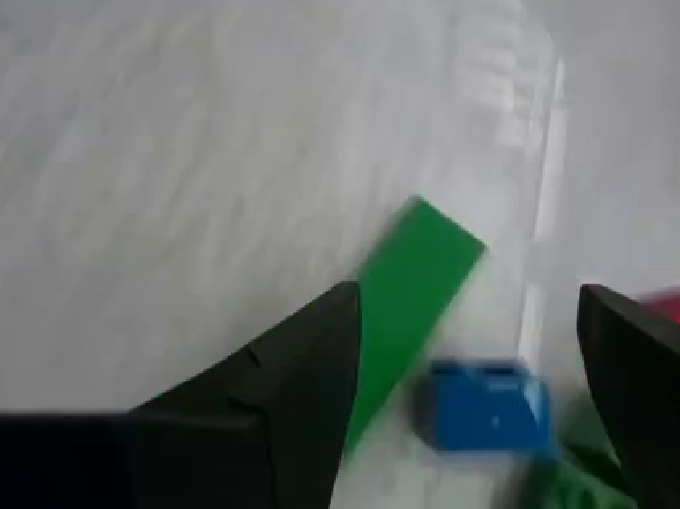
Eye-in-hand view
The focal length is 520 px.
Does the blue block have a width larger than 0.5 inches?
Yes

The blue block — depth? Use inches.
5.5 inches

